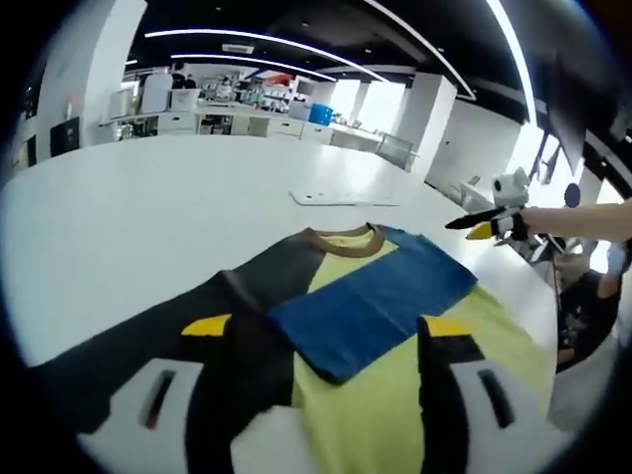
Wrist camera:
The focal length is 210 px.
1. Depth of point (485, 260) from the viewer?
38.0cm
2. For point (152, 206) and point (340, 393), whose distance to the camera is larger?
point (152, 206)
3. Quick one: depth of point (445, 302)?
23.1cm
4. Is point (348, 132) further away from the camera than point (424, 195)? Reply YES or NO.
YES
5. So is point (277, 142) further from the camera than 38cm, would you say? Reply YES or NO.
YES
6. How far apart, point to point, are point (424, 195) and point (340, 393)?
71.2cm
